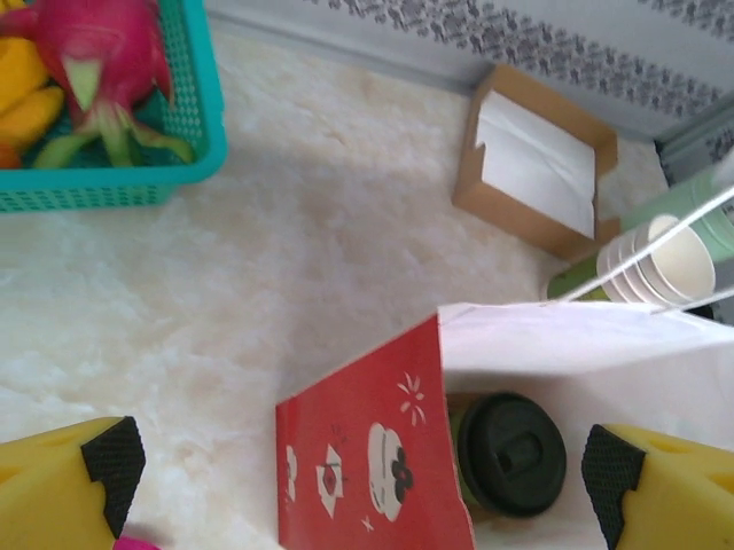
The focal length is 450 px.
**Which of the paper bag at (x=551, y=344) or the teal basket at (x=195, y=115) is the shorter distance from the camera?**
the paper bag

**What is the distance between the teal basket at (x=195, y=115) and the paper bag at (x=551, y=344), measured point to point?**
31.0 cm

**What is the distance between the camera and the coffee at (x=510, y=453)?**
32.0 cm

**Which one is more in the foreground, the point at (x=631, y=269) or the point at (x=224, y=478)?**
the point at (x=224, y=478)

**Which is closest to the camera between the point at (x=578, y=132) and the point at (x=332, y=272)?**
the point at (x=332, y=272)

